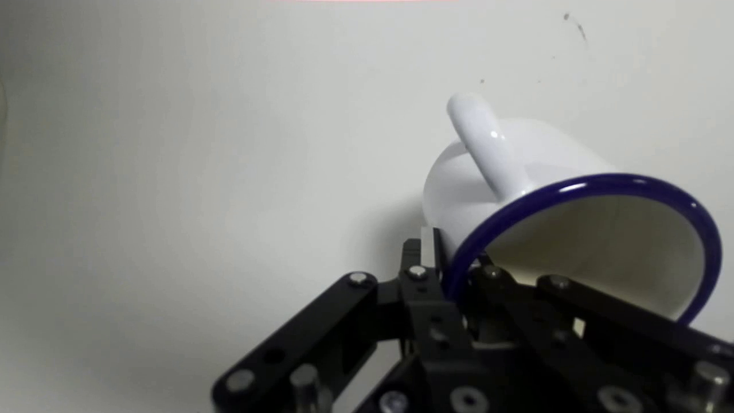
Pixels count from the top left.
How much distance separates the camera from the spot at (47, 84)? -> Approx. 25.1 centimetres.
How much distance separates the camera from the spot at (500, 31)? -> Approx. 23.8 centimetres.
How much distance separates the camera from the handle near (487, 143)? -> Approx. 14.4 centimetres.
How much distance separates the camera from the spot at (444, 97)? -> Approx. 25.5 centimetres.
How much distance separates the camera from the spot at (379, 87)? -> Approx. 25.3 centimetres.
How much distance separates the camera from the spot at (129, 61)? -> Approx. 24.5 centimetres.
